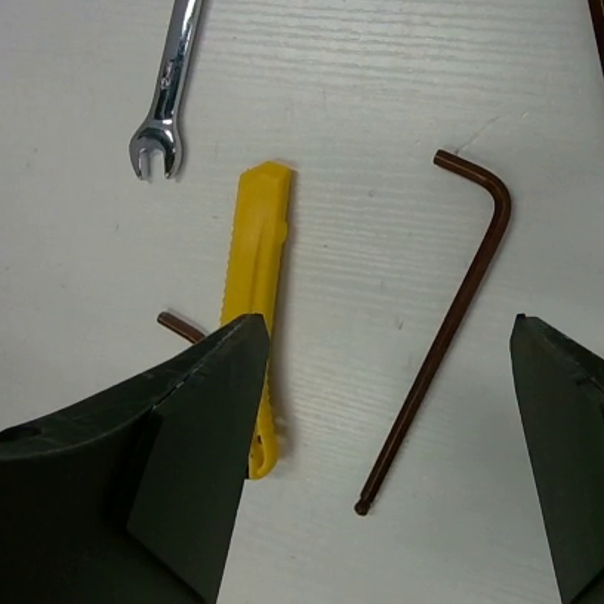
Moving the silver wrench at column 181, row 27 toward the straight dark key at column 601, row 14: is that a move to the left or to the right in this view?
Answer:
right
Right or left? Which way must the dark hex key at column 450, row 323 be moved for it to appear horizontally centred in the photo?
Answer:
left
Horizontally in the image, is the straight dark key at column 601, row 14 on the left or the right of the yellow knife at column 250, row 295?
Answer:
right
Does a forward translation of 0.05 m carry the gripper's fingertips past the point level with the dark hex key at column 450, row 323? (yes/no)
Answer:
yes
